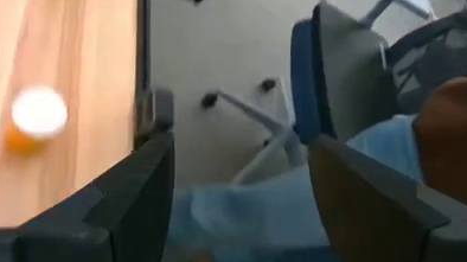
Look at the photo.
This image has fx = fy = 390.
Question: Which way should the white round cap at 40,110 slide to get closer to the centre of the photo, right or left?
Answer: Right.

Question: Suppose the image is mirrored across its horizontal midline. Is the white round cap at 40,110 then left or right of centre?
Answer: Left.

